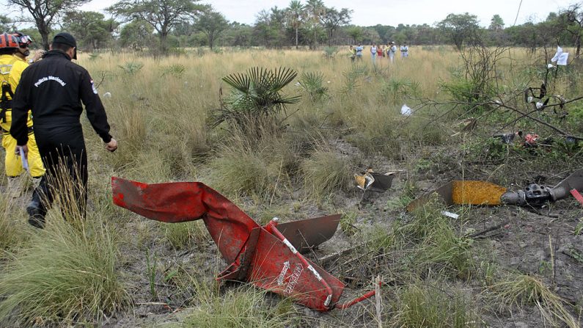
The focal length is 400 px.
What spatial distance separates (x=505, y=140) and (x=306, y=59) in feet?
50.0

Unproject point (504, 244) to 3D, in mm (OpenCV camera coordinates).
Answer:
(1651, 624, 3064)

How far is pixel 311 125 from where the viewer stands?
6434 millimetres

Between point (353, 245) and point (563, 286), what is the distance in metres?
1.41

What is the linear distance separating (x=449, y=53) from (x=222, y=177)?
1912 centimetres

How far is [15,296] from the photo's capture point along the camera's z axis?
7.70ft

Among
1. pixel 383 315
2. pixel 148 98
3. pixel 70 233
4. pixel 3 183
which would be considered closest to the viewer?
pixel 383 315

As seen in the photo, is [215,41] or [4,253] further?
[215,41]

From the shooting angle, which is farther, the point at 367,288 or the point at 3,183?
the point at 3,183

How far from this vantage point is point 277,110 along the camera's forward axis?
5.70m

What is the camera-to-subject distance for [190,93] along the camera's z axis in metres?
8.07

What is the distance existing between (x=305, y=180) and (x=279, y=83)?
1.53 meters

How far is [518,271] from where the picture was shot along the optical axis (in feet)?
8.58

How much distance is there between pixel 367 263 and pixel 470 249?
788 mm

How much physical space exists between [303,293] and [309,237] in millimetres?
729

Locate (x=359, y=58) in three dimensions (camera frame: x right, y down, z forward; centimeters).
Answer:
(318, -492, 1847)

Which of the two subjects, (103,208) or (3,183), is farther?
(3,183)

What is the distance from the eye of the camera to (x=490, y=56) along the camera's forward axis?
7117 mm

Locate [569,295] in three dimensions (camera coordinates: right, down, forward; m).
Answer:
(1.71, 0.81, 2.43)

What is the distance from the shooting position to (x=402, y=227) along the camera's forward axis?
3.26m

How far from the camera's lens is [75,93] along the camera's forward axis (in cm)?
324

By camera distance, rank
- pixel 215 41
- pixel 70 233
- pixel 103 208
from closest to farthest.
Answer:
pixel 70 233 → pixel 103 208 → pixel 215 41

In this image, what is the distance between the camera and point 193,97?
24.3 feet
